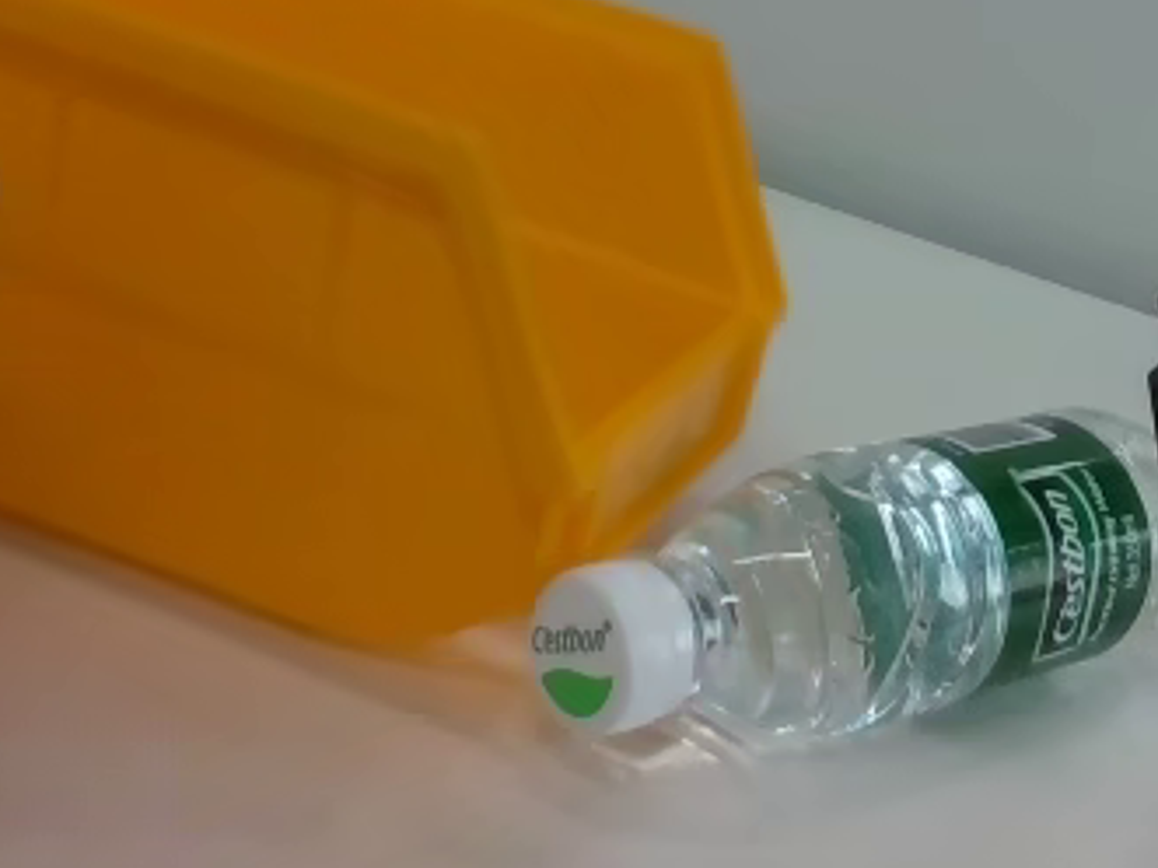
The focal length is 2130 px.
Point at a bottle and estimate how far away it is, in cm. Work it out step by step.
Position in the image: (879, 582)
Opposite edges: (824, 454), (907, 718)
Span in pixels = sqrt((907 - 824)^2 + (718 - 454)^2) = 277 px
Actual span ≈ 5.9 cm
Distance = focal length * actual span / span in pixels = 2130 * 5.9 / 277 = 45.4 cm
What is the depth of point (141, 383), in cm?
44.0
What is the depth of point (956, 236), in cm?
88.4
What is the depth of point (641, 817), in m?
0.42
